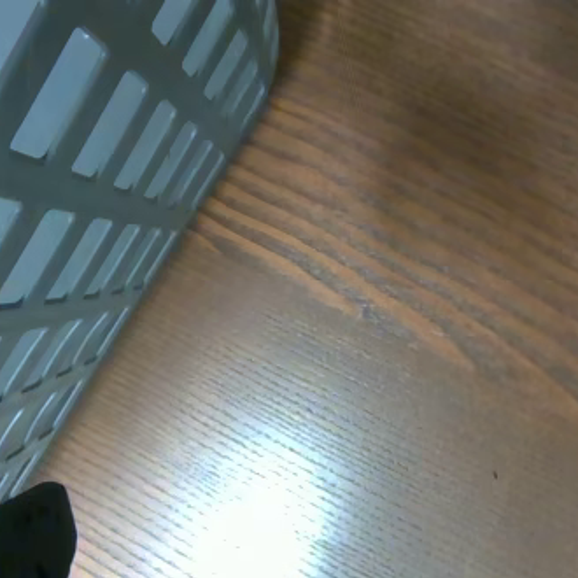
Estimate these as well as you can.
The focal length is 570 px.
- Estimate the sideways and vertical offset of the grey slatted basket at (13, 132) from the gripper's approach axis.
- 6.7 centimetres to the left and 5.5 centimetres up
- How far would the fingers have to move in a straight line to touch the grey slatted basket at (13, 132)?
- 10.0 centimetres
